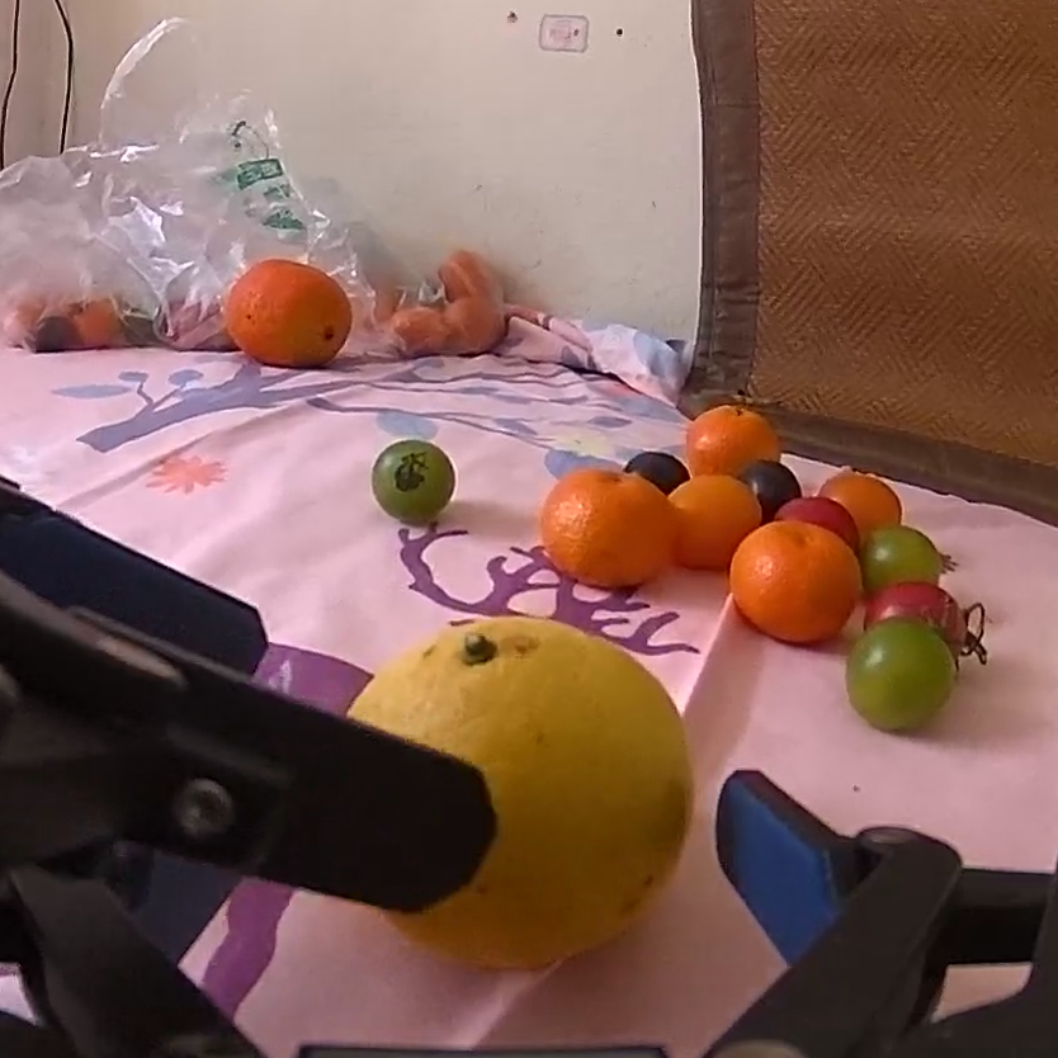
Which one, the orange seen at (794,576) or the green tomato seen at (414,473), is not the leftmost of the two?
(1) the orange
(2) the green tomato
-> 1
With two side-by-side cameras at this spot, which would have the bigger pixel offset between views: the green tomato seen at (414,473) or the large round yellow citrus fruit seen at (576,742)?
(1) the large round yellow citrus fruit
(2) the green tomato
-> 1
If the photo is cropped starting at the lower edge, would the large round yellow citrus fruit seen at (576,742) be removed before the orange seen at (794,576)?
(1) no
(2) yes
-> 2
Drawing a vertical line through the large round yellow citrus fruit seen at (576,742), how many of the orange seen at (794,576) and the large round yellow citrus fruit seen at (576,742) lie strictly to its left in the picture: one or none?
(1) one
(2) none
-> 2
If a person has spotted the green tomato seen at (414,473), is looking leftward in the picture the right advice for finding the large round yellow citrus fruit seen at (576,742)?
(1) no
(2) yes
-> 1
